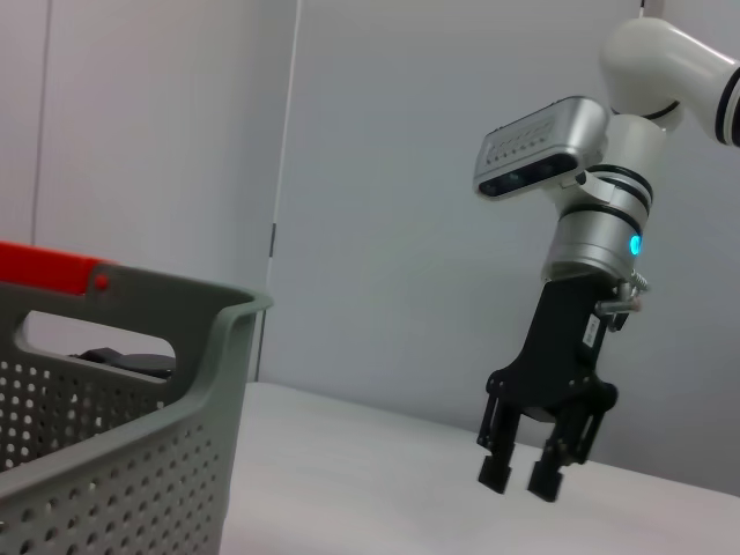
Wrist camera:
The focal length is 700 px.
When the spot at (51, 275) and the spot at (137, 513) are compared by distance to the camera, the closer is the spot at (137, 513).
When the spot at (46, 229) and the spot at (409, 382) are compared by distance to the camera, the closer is the spot at (46, 229).
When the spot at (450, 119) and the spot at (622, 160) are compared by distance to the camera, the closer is the spot at (622, 160).
